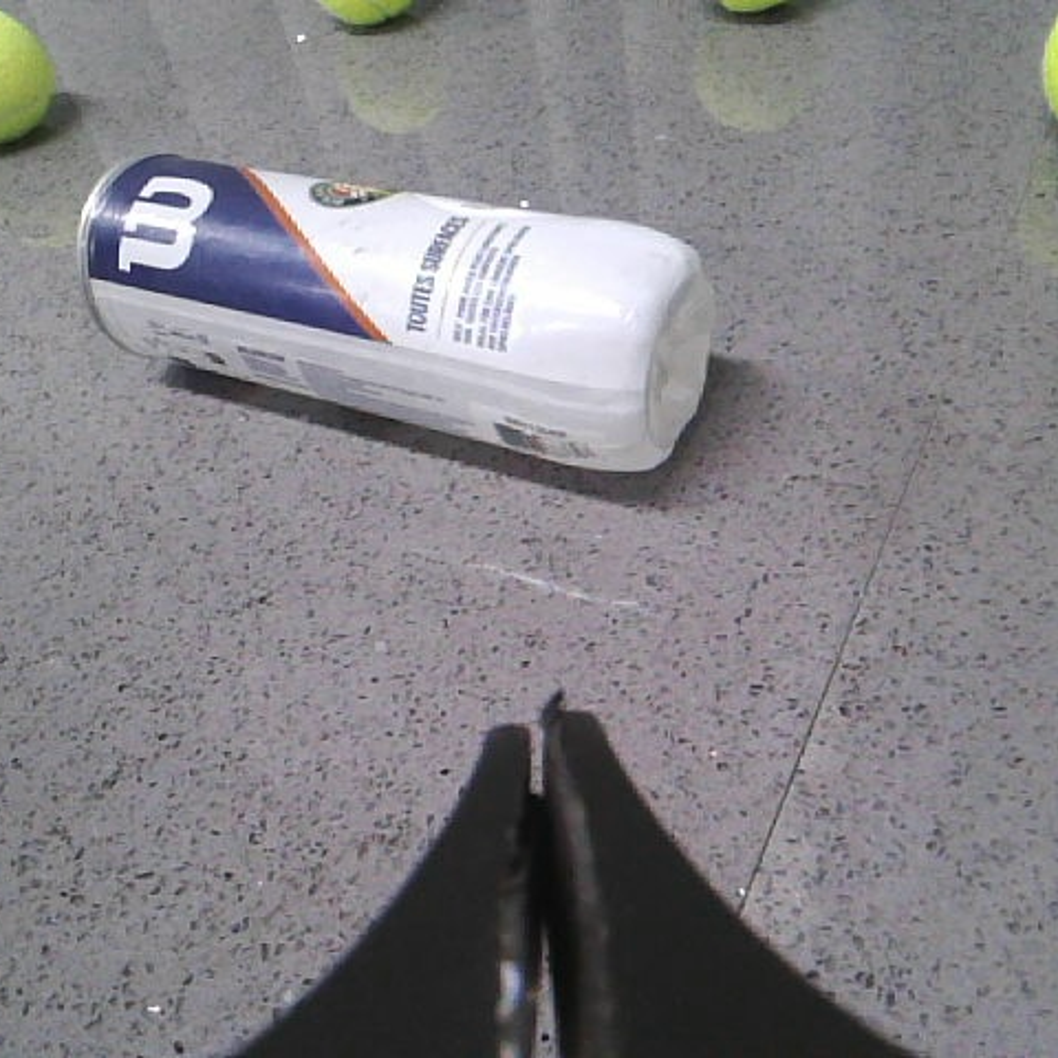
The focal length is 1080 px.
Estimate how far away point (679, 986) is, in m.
0.07
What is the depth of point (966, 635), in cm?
28.7
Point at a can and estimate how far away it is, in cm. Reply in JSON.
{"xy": [547, 336], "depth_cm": 30.2}
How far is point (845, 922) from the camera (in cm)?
24.2
